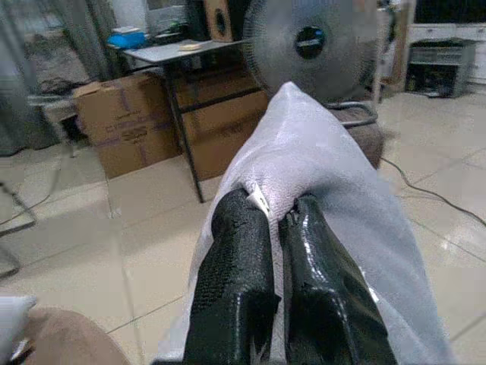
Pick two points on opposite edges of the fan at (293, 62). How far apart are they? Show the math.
Actual size: about 43.7 cm
Endpoints: (247, 62), (374, 62)
Apparent size = 374 - 247 = 127 px
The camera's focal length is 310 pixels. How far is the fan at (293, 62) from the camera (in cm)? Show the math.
Distance from the camera = focal length * actual size / apparent size = 310 * 43.7 / 127 = 106.7 cm
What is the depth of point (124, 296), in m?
1.121
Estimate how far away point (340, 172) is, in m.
0.109
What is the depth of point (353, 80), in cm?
107.2
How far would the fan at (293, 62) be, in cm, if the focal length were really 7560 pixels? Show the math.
Distance from the camera = focal length * actual size / apparent size = 7560 * 43.7 / 127 = 2601.4 cm
